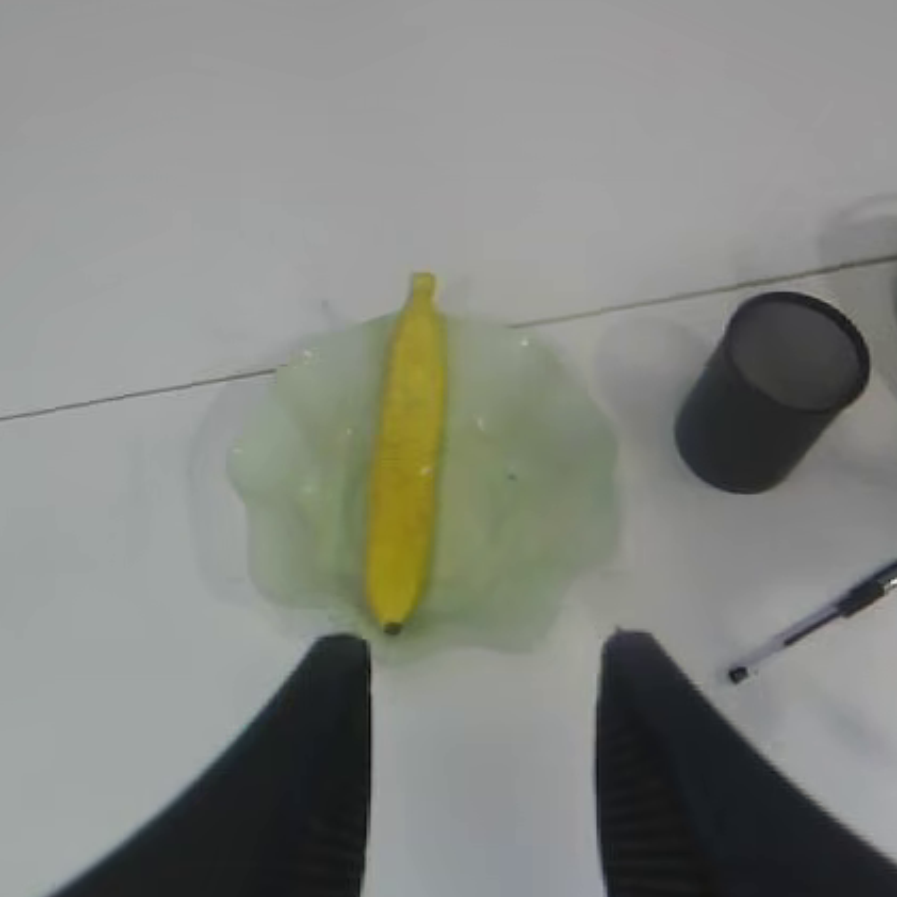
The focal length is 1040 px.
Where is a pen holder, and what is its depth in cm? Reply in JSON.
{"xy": [768, 395], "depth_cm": 56.0}
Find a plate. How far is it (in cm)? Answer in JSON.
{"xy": [540, 459], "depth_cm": 62.5}
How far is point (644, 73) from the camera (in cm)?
82.8
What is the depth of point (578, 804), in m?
0.55
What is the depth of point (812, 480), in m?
0.66
